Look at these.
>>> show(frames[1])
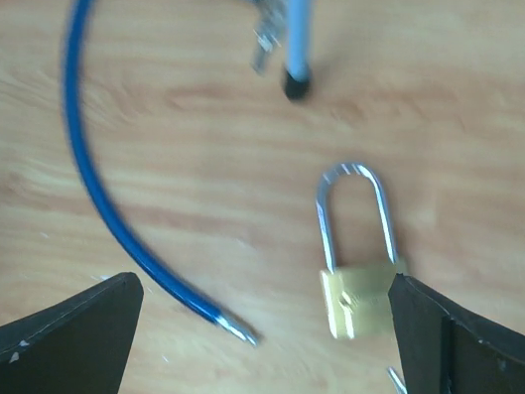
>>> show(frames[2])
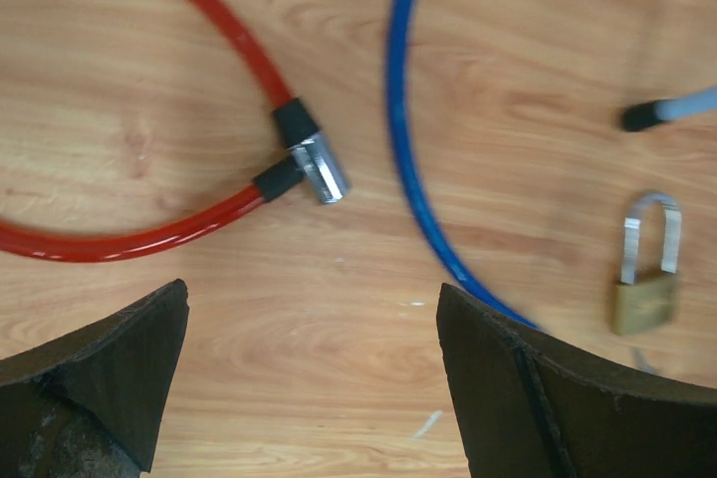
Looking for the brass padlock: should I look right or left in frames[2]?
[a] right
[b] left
[a] right
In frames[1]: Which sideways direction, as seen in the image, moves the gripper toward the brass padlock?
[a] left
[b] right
[b] right
